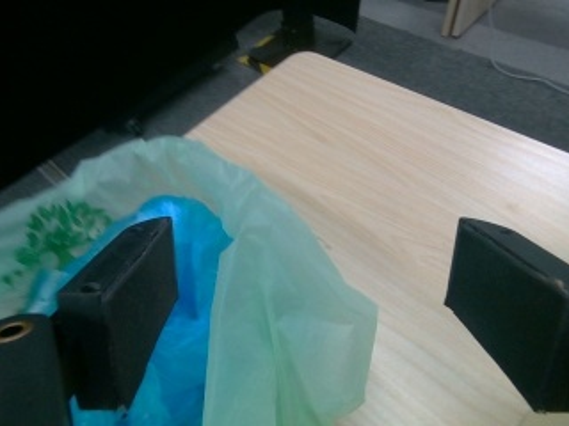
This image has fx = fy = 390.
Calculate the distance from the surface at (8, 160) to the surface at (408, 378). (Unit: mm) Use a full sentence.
The estimated distance from the surface at (408, 378) to the surface at (8, 160) is 1165 millimetres.
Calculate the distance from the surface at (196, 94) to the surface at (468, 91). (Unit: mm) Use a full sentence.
The estimated distance from the surface at (468, 91) to the surface at (196, 94) is 960 millimetres.
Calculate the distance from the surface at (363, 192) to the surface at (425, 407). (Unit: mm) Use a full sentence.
The estimated distance from the surface at (425, 407) to the surface at (363, 192) is 172 millimetres.
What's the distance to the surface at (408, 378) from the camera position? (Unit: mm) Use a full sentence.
The camera is separated from the surface at (408, 378) by 253 millimetres.
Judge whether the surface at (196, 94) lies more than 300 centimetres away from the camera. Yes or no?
No.
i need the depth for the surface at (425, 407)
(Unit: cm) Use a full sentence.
Seen from the camera, the surface at (425, 407) lies at a depth of 24.3 centimetres.
